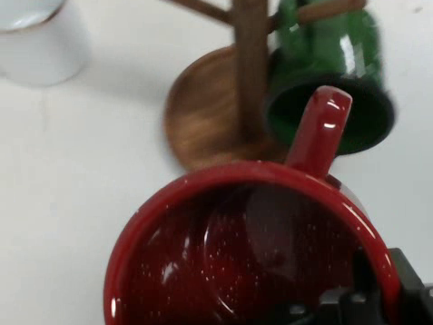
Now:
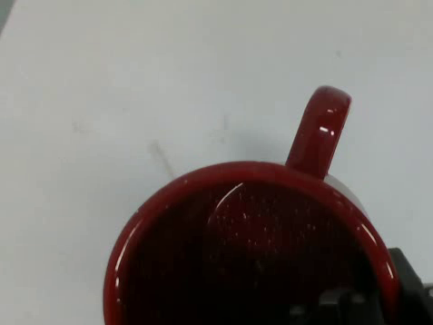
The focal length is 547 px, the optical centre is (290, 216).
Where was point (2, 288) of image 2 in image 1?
out of view
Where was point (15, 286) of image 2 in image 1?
out of view
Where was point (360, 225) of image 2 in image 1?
moved
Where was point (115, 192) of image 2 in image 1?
out of view
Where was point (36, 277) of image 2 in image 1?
out of view
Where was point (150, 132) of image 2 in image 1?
out of view
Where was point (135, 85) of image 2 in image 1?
out of view
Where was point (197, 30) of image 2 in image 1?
out of view
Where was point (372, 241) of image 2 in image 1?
moved
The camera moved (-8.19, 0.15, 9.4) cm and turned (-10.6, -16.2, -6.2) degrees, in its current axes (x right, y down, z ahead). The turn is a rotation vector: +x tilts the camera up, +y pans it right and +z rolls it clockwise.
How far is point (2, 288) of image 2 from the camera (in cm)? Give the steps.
Same point in image 1: out of view, so can't triangulate
Estimated depth ≈ 35.2 cm
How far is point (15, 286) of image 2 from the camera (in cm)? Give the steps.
Same point in image 1: out of view, so can't triangulate
Estimated depth ≈ 35.1 cm
